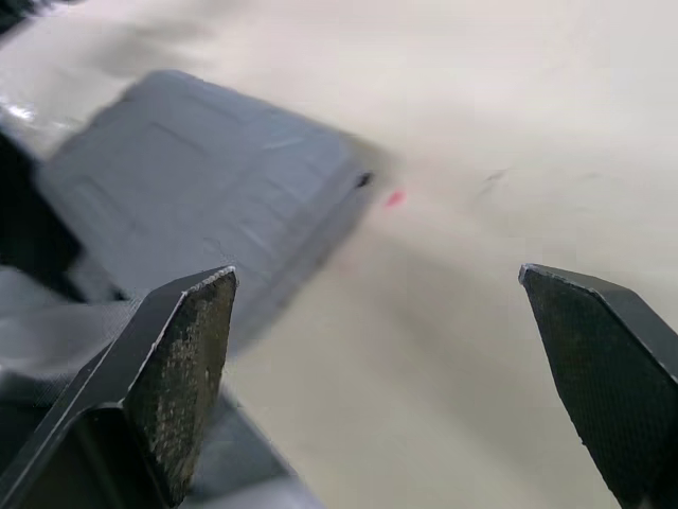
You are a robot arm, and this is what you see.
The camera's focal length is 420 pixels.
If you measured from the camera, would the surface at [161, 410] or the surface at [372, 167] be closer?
surface at [161, 410]
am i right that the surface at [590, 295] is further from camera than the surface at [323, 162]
no
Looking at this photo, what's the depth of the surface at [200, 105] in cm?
28.3
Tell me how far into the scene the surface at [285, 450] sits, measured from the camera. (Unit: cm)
16.4
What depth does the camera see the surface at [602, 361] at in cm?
7.0
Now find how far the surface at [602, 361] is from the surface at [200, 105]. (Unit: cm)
28.0
